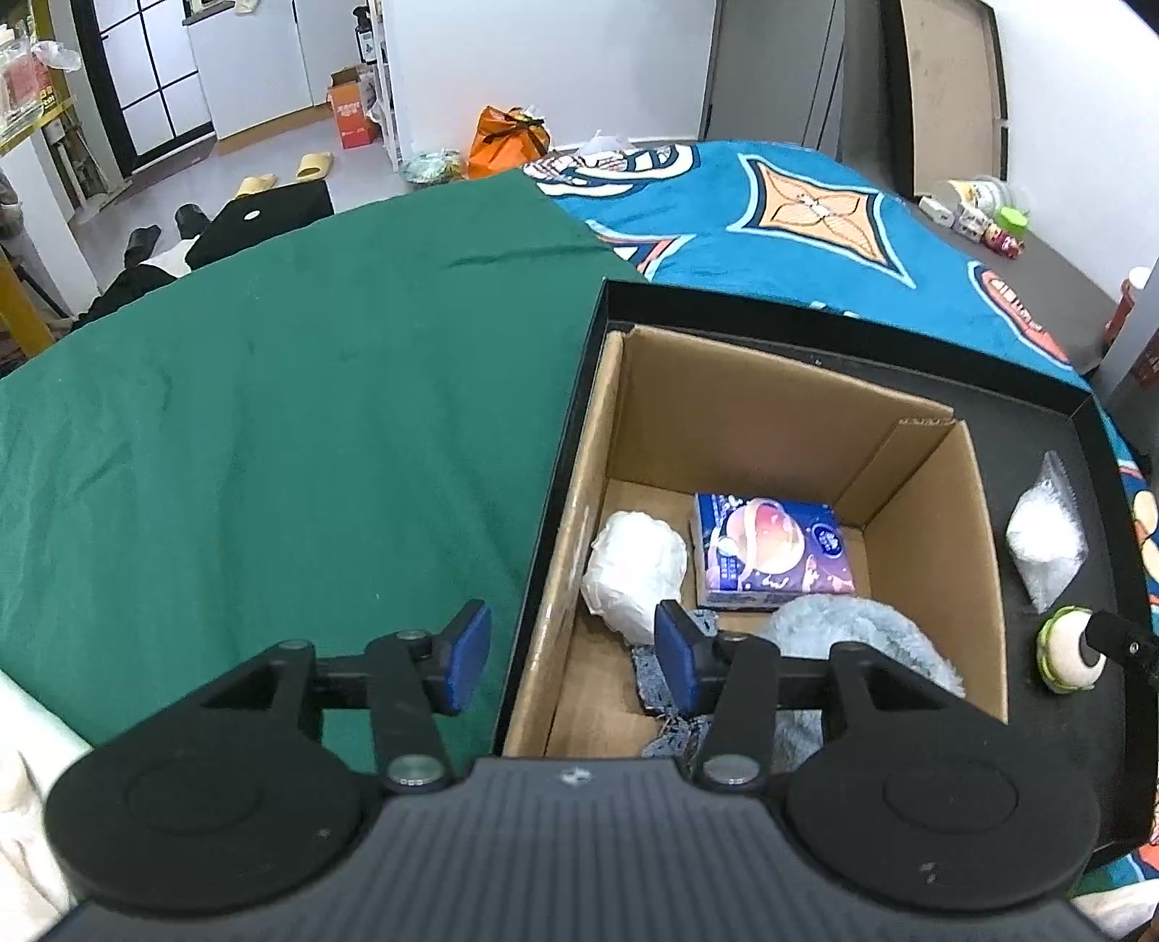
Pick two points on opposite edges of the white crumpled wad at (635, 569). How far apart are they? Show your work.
Actual span ≈ 4.2 cm
Opposite edges: (602, 621), (667, 523)
Apparent span = √((667 − 602)² + (621 − 523)²) = 118 px
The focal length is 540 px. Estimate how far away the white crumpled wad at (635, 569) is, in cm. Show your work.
Depth = focal length × actual span / apparent span = 540 × 4.2 / 118 = 19.2 cm
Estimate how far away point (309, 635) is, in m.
0.218
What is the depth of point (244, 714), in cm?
6.2
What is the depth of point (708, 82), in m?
1.188
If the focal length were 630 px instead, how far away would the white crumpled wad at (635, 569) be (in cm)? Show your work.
Depth = focal length × actual span / apparent span = 630 × 4.2 / 118 = 22.4 cm
